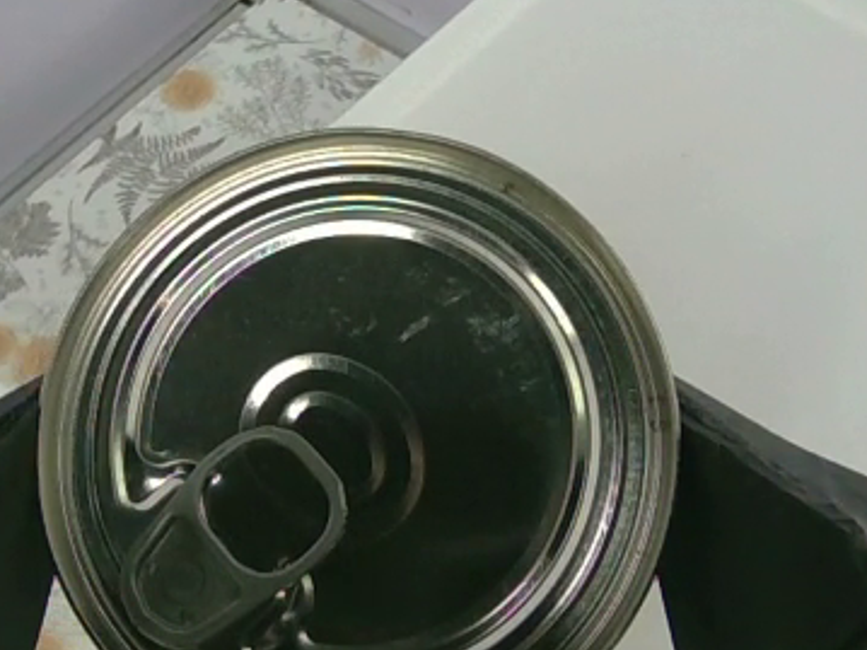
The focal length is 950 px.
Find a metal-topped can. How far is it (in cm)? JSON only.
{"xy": [361, 426], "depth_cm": 11.7}
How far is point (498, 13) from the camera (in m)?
0.319
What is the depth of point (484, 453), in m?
0.115
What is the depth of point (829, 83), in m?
0.304
